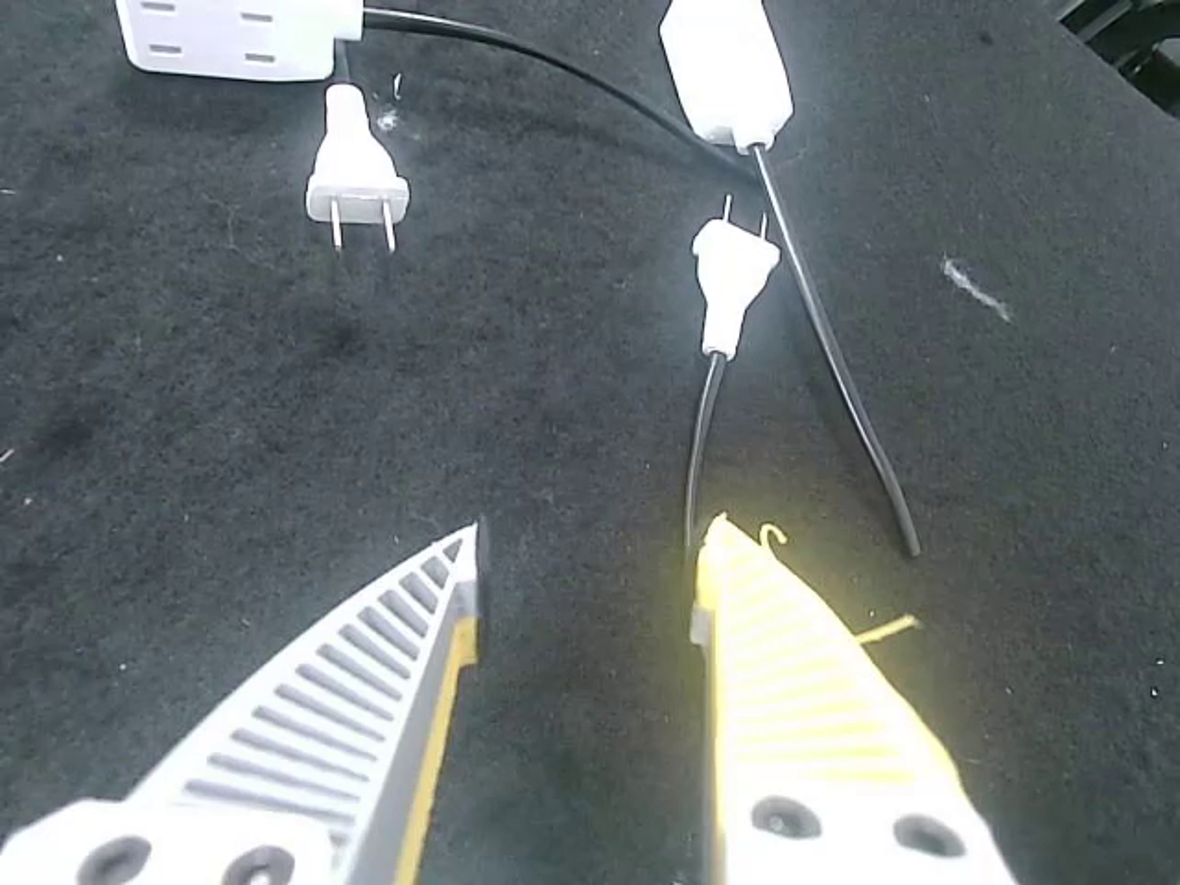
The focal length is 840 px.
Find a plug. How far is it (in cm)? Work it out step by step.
Position in the image: (354, 185)
Edges: (316, 161), (404, 180)
Apparent span = sqrt((404 - 316)^2 + (180 - 161)^2) = 90 px
Actual span: about 2.1 cm
Distance = focal length * actual span / apparent span = 840 * 2.1 / 90 = 19.6 cm
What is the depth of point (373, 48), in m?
0.23
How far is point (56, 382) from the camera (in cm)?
17.2
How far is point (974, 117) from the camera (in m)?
0.32
